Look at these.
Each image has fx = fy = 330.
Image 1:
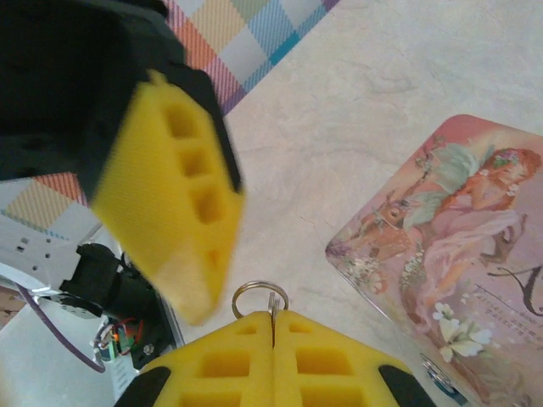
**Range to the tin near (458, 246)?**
9.5 inches

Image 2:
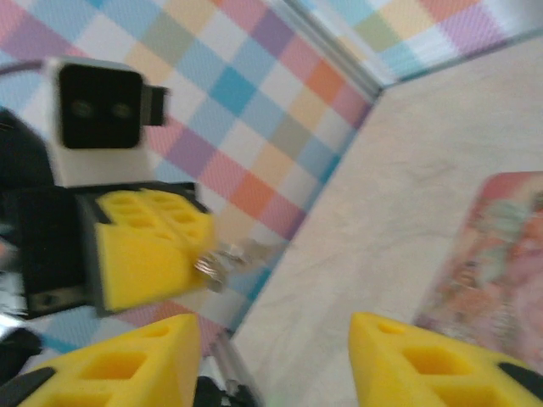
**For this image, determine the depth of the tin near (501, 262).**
10.7 inches

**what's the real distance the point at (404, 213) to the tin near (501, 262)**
10.1 inches

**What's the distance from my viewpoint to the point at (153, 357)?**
2.7 inches

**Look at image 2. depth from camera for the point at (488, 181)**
12.8 inches

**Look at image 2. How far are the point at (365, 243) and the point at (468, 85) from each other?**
13.0 inches

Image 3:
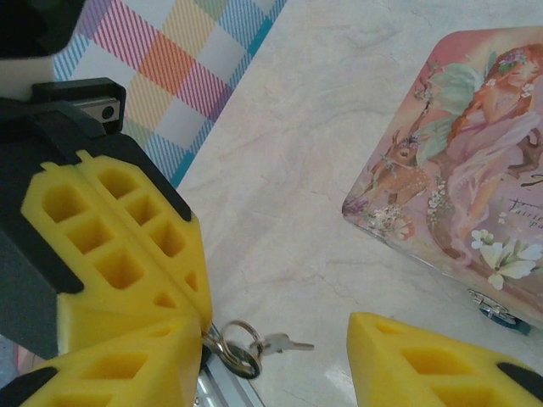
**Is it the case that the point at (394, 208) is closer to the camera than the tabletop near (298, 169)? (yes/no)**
Yes

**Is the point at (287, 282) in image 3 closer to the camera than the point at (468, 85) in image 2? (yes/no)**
Yes

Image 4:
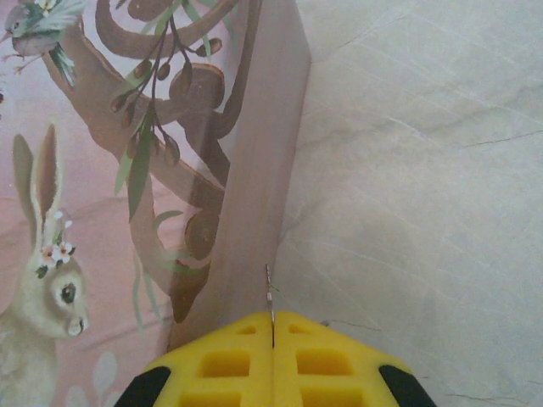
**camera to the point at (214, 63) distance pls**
3.2 inches

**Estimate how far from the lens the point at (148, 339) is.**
2.8 inches

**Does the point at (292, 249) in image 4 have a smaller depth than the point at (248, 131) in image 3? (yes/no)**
Yes

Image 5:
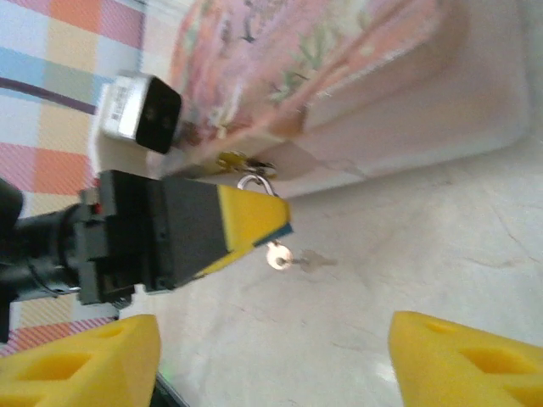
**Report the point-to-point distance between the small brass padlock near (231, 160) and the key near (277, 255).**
2.4 inches

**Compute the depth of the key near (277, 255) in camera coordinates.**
7.6 inches

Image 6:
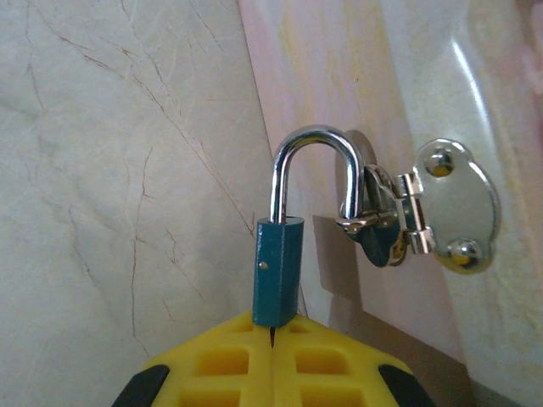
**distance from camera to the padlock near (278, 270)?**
3.0 inches

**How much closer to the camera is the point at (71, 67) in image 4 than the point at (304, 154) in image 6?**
0.9 inches

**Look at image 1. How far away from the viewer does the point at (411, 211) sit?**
10.7 inches

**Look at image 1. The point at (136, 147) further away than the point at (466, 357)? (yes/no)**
No

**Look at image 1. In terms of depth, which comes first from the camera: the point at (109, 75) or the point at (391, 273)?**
The point at (109, 75)

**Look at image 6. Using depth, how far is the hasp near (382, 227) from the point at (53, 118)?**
4.0 inches

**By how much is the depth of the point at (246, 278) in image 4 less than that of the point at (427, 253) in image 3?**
4.1 inches

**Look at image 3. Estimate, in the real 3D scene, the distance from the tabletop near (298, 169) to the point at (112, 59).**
16.8 inches

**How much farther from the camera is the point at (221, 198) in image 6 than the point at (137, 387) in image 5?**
1.5 inches

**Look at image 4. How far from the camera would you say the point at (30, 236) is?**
3.2 inches

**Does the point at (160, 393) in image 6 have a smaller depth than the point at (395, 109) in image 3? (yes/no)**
Yes

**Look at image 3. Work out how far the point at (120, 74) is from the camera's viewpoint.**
24.9 inches

